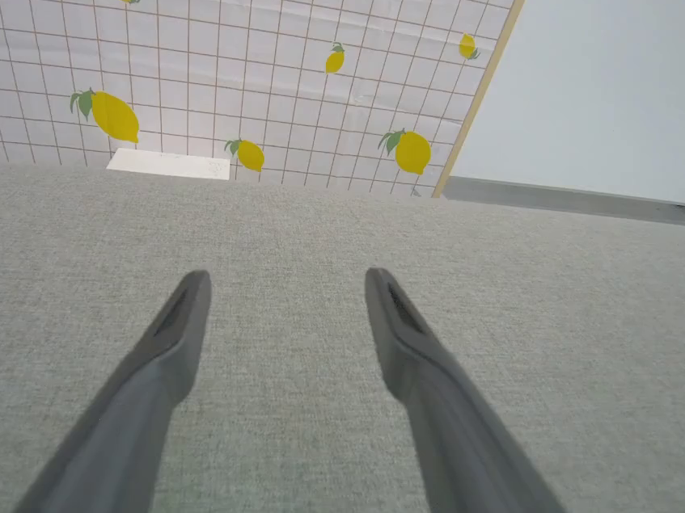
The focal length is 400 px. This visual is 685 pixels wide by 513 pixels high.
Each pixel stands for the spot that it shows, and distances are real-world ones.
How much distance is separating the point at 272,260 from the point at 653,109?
1.20 metres

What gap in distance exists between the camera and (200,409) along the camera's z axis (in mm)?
134

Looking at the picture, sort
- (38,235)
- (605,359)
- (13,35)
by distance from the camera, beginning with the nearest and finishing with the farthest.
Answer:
(38,235), (605,359), (13,35)

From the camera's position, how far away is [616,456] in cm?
16.4

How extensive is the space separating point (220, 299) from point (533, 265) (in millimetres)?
194

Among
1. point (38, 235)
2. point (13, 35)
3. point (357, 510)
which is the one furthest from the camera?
point (13, 35)

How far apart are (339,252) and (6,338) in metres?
0.16

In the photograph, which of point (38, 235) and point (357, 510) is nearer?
point (357, 510)

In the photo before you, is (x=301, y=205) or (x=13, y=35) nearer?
(x=301, y=205)

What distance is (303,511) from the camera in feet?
0.39

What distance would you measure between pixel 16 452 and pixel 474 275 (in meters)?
0.23

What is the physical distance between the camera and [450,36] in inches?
26.65

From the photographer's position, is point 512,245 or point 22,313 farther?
point 512,245

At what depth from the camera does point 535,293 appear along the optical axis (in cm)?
23.9

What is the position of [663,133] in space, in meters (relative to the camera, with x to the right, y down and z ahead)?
(0.797, -0.308, 1.105)

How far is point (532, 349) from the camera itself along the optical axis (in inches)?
7.90

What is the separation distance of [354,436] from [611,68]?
3.660 feet

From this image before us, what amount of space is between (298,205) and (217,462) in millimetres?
182

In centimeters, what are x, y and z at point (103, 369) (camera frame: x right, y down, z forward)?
(-8.8, 4.2, 13.5)

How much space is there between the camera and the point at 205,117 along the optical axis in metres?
0.67

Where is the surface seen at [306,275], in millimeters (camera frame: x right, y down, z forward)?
(-19, 10, 204)

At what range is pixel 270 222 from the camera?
244 mm

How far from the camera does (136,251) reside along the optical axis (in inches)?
7.46
